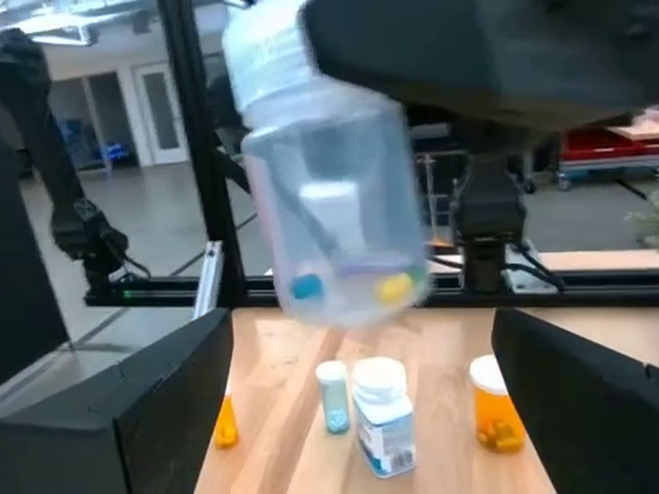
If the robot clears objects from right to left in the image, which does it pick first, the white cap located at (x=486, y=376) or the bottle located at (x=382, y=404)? The white cap
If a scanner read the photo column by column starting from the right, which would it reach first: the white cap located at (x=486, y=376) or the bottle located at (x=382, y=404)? The white cap
